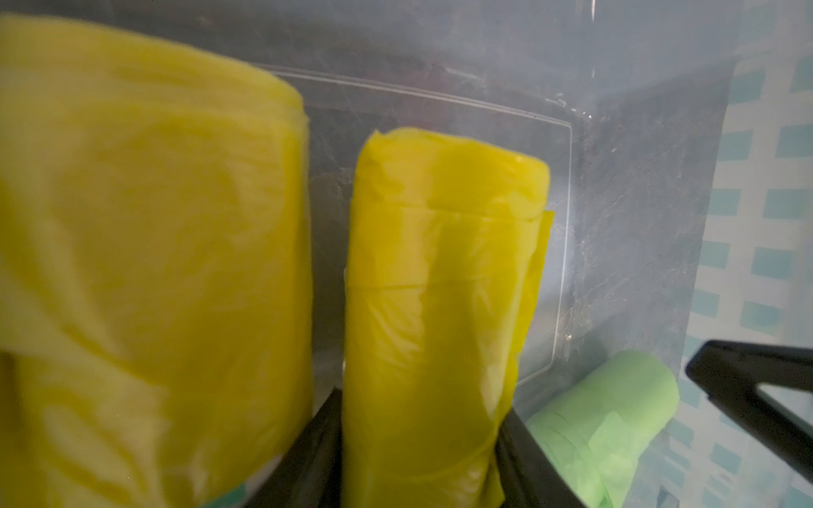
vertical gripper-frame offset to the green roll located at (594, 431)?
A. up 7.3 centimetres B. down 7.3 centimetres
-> B
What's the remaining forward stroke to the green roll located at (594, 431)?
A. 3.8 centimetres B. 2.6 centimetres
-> A
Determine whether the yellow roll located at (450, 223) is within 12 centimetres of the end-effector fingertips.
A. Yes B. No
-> A
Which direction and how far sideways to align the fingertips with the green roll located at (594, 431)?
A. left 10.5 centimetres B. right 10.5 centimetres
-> B
